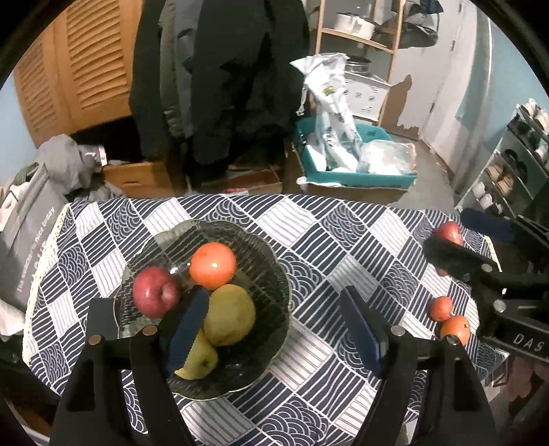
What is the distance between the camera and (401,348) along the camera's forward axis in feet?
0.194

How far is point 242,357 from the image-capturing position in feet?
0.735

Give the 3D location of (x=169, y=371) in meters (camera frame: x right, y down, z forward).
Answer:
(-0.039, 0.052, 0.059)

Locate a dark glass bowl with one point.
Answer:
[270, 274]

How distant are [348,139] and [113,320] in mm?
648

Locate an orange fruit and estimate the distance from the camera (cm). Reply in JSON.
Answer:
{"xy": [213, 264], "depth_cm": 25.4}

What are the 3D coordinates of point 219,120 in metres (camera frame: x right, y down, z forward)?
(-0.127, -0.264, 0.443)

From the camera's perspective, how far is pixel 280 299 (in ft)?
0.863

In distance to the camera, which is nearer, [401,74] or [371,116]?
[371,116]

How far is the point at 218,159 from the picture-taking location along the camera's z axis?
1.704 ft

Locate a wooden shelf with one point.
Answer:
(360, 39)

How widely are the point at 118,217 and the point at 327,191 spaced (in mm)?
485

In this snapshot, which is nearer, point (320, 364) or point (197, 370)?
point (197, 370)

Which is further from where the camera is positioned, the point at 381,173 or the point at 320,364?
the point at 381,173

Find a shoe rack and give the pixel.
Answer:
(515, 164)

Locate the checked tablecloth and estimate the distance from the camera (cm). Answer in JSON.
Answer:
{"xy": [318, 236], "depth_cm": 32.8}

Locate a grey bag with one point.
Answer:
(31, 219)

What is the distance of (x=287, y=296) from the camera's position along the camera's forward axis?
0.784 feet

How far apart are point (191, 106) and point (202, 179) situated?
36.6 cm

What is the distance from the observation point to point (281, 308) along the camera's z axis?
262mm

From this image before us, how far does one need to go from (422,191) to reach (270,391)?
52.25 inches

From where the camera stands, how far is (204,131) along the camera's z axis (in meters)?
0.443

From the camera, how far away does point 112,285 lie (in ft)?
0.886
